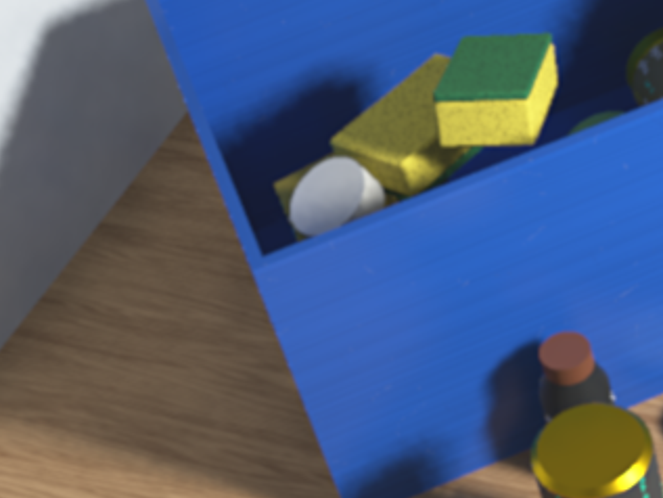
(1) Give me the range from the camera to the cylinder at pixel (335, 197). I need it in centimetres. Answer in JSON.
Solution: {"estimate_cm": 113.5}
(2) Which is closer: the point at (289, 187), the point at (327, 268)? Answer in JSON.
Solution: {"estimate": "point at (327, 268)"}
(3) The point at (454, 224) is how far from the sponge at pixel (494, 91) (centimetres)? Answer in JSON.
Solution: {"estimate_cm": 10.1}
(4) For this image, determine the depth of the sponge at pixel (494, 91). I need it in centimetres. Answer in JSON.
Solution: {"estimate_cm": 107.8}
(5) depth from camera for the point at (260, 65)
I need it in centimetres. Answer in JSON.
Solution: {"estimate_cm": 127.7}
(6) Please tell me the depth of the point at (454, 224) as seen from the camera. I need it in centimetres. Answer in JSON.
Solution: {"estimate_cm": 102.2}
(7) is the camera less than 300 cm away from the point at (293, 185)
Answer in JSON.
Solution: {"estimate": true}
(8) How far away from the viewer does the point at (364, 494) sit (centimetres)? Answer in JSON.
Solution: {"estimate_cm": 113.5}
